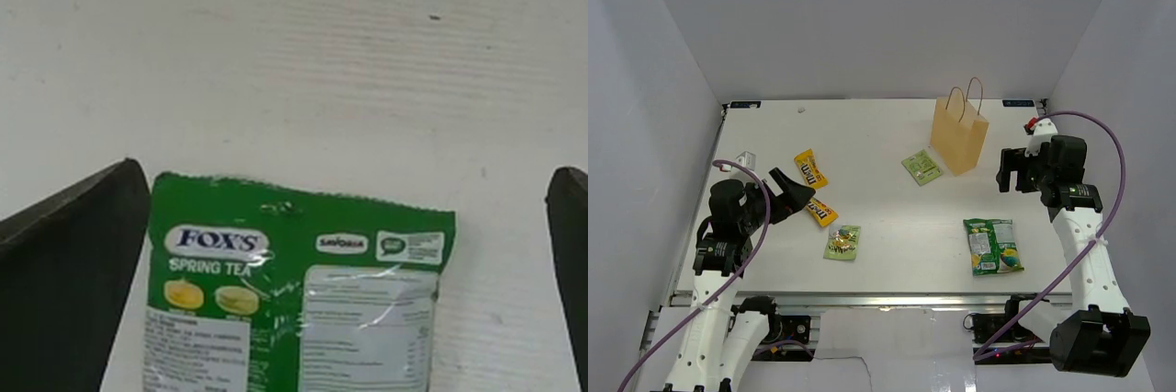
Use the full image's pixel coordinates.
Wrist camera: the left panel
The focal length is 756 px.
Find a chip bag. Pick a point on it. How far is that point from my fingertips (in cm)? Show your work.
Where the fingertips would meet: at (345, 183), depth ≈ 14.9 cm
Chip bag: at (291, 379), depth ≈ 31.1 cm
Ahead = object depth - fingertip depth = 31.1 - 14.9 = 16.2 cm
Right of the fingertips ≈ -2.9 cm
Down from the fingertips ≈ 9.9 cm
Distance = √(ahead² + right² + down²) = √(16.2² + (-2.9)² + 9.9²) = 19.2 cm
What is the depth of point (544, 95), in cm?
34.4
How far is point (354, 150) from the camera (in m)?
0.343
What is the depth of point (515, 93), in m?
0.344
